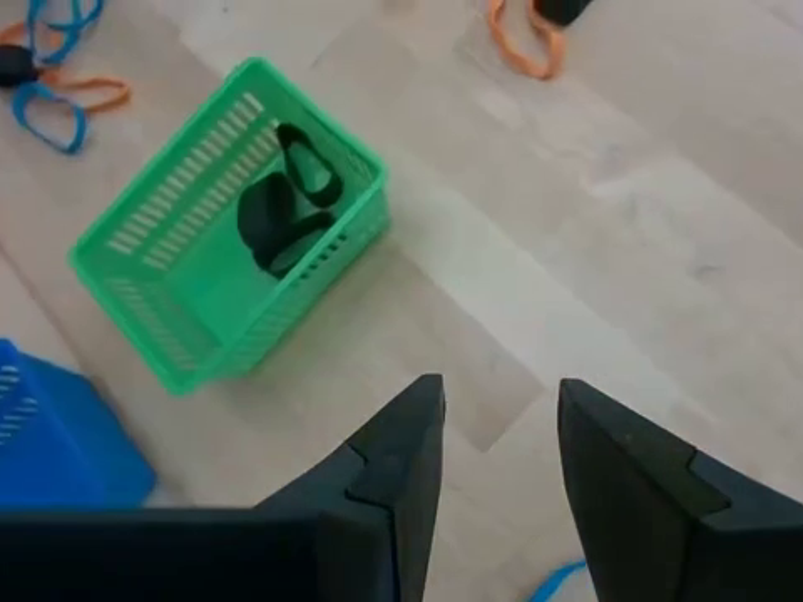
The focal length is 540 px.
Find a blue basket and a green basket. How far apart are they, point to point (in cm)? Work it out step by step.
Blue basket: at (25, 445), depth ≈ 33.1 cm
Green basket: at (204, 311), depth ≈ 32.7 cm
Difference in the image plane ≈ 14.1 cm
Depth difference = 33.1 - 32.7 = 0.4 cm
Total distance = √(difference in the image plane² + depth difference²) = √(14.1² + 0.4²) = 14.1 cm
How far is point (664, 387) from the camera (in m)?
0.27
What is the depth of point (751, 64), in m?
0.29
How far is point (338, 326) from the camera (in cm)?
31.0
